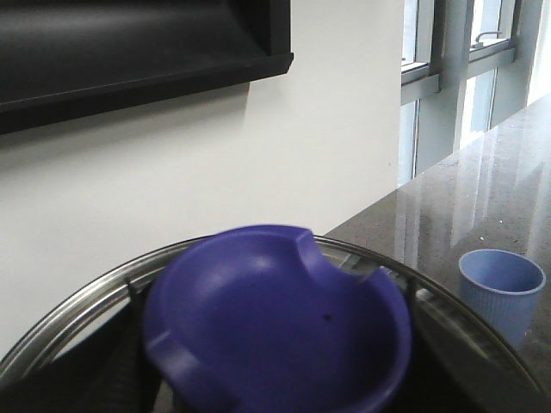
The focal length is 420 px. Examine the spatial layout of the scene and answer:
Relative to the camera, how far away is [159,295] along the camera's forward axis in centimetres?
10.2

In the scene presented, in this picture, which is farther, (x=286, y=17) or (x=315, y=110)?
(x=315, y=110)

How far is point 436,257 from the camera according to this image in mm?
669

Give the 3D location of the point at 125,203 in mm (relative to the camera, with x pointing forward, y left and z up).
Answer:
(460, 163, -15)

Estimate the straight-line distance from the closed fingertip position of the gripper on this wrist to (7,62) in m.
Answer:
0.31

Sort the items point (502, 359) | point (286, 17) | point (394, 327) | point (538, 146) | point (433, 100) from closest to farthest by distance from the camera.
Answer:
point (502, 359)
point (394, 327)
point (286, 17)
point (538, 146)
point (433, 100)

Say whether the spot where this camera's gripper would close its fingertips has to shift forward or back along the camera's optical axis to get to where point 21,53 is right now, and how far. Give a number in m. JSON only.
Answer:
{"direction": "forward", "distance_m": 0.208}

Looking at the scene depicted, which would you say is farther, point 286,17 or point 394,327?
point 286,17

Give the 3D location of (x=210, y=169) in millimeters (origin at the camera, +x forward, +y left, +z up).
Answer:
(534, 82, 24)

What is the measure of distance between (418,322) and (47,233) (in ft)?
1.31

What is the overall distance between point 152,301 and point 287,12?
0.43 meters

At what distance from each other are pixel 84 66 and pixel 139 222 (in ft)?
0.61

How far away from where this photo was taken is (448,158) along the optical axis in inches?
40.98

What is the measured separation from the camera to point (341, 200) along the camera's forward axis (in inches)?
30.33

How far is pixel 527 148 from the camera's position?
1063mm

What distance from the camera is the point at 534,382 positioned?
0.228 ft

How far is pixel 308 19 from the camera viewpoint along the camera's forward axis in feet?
1.94

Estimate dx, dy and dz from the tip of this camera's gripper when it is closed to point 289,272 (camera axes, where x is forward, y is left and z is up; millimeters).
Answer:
(2, -4, 10)

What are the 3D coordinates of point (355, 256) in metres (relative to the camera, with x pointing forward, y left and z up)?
(0.198, -0.037, -0.031)

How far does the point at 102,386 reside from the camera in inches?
3.27

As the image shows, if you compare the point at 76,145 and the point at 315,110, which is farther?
the point at 315,110

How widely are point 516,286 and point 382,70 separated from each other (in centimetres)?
43.6

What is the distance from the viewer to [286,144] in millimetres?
624

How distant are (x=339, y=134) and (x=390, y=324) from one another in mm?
631

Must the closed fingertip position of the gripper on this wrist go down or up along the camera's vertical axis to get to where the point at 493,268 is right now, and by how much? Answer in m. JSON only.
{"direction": "down", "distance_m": 0.056}

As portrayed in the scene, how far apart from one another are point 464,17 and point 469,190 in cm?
100.0

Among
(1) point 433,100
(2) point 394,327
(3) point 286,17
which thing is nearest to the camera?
(2) point 394,327
